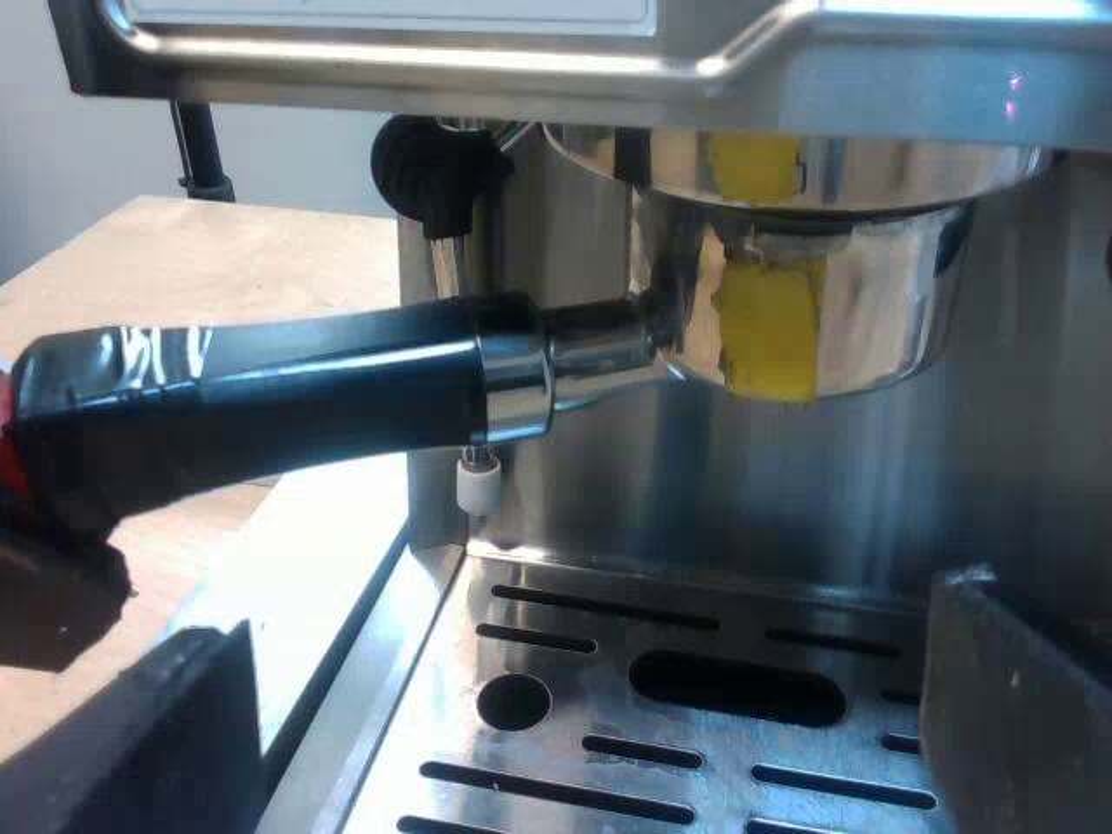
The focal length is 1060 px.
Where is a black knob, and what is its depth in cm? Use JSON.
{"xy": [426, 165], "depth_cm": 25.1}
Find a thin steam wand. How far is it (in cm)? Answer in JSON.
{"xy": [471, 478], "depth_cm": 29.9}
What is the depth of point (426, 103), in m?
0.138
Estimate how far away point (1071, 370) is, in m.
0.257
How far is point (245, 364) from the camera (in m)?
0.170
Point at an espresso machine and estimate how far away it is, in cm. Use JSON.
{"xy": [522, 44], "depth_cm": 13.1}
